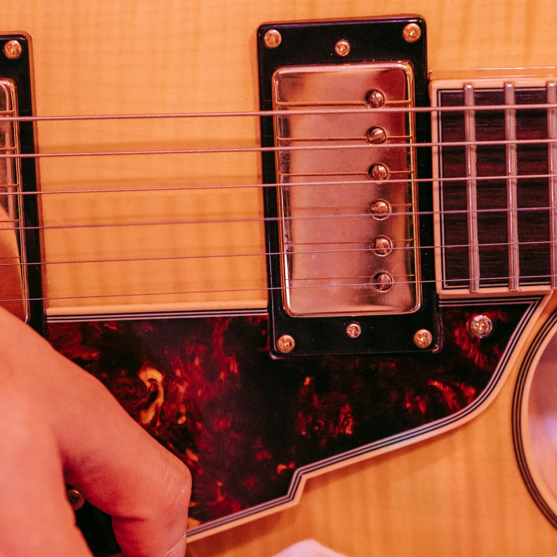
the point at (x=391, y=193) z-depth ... 0.254 m
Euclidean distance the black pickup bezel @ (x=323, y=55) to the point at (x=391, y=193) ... 0.042 m
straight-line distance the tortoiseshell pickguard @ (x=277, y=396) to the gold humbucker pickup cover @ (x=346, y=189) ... 0.060 m
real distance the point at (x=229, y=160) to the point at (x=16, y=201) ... 0.059 m
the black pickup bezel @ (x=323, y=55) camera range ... 0.254 m
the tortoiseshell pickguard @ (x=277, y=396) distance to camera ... 0.265 m
